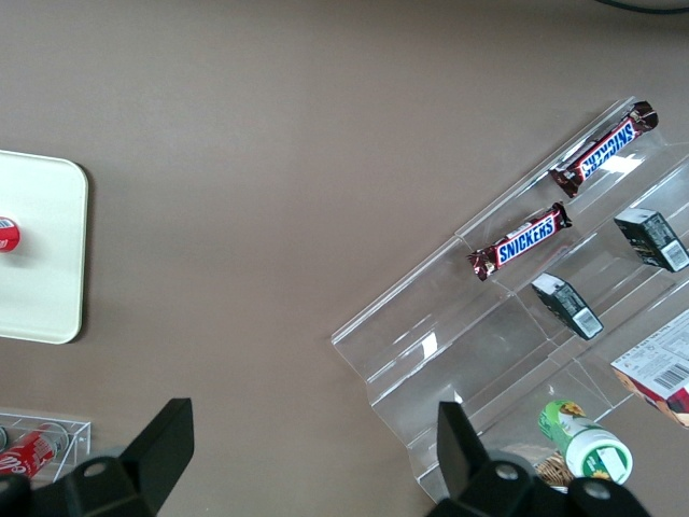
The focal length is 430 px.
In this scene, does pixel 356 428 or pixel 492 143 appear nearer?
pixel 492 143

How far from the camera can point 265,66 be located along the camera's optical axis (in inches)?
22.27

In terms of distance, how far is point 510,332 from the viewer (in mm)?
611

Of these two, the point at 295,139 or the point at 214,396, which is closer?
the point at 295,139

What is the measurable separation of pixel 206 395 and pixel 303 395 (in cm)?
14.3

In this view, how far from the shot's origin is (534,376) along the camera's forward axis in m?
0.607

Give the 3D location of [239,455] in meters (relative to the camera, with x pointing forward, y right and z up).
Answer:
(0.641, -0.167, -0.299)

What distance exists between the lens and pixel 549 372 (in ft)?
1.979

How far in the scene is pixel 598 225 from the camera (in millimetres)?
567

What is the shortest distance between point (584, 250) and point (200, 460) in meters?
0.634

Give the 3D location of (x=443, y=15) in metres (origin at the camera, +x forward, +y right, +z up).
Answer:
(0.554, 0.118, 0.309)

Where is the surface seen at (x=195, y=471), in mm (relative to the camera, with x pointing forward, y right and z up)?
(652, -236, -327)

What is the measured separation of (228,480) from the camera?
64.7 centimetres

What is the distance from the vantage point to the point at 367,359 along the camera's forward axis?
610 mm

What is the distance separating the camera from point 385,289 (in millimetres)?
605

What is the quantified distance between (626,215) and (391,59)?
346 mm

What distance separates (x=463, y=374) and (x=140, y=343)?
0.468 meters

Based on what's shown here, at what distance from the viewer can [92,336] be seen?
62.2cm

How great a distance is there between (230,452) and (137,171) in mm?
429

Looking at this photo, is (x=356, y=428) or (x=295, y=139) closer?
(x=295, y=139)

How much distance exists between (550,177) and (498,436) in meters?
0.363
